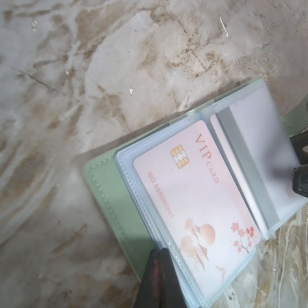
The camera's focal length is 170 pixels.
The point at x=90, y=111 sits 10.1 cm from the camera.
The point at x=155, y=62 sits 12.3 cm from the camera.
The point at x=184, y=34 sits 13.7 cm from the camera.
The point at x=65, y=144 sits 9.3 cm from the camera.
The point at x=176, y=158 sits 10.0 cm from the camera.
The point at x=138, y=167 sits 9.3 cm from the camera.
